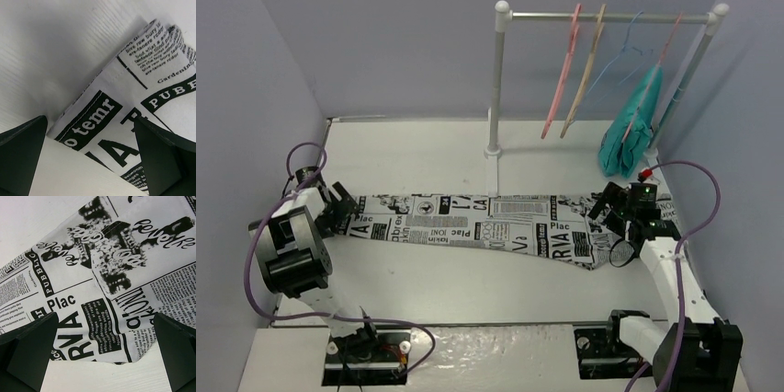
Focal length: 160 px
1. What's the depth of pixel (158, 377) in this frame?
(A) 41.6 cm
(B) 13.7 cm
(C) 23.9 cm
(C) 23.9 cm
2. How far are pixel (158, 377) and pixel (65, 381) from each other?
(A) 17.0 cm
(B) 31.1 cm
(A) 17.0 cm
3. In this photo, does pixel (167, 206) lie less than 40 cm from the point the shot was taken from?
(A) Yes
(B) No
(A) Yes
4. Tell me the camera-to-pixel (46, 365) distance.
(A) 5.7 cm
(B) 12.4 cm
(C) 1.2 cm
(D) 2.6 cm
(B) 12.4 cm
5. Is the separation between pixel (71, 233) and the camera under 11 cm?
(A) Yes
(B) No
(B) No
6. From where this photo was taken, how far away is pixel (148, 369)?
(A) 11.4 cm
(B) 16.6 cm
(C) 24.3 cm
(C) 24.3 cm
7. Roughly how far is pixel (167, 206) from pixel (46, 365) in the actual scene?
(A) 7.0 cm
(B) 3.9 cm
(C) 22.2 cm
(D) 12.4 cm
(C) 22.2 cm
